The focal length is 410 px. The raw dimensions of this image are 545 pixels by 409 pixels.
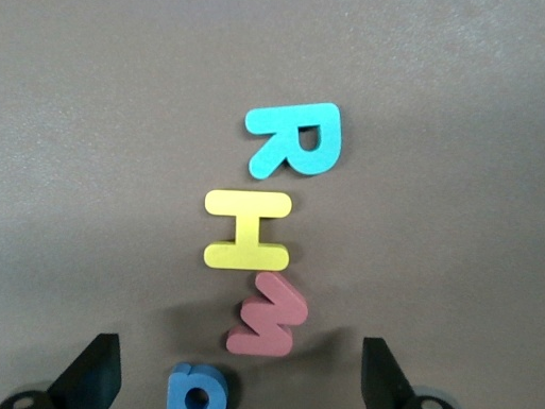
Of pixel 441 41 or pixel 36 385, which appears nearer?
pixel 441 41

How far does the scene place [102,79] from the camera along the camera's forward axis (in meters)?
0.153

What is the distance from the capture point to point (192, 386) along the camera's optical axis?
16.3 cm

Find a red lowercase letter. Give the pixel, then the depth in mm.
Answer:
(270, 313), 159 mm

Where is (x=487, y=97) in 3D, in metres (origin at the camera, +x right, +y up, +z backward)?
(0.080, 0.040, -0.153)

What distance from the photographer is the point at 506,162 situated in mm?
156

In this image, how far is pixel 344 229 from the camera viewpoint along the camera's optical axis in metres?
0.161

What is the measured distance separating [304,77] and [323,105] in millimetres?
15

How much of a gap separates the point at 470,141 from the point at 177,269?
4.83 inches

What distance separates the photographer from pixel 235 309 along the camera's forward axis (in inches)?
6.53

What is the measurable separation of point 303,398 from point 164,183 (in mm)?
105

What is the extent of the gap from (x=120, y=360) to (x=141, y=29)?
5.18 inches

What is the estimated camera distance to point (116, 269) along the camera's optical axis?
164 mm

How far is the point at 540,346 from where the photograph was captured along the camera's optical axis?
16.6 cm

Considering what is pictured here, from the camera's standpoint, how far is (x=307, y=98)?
6.05 inches

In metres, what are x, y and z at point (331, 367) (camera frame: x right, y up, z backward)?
(0.024, -0.066, -0.169)
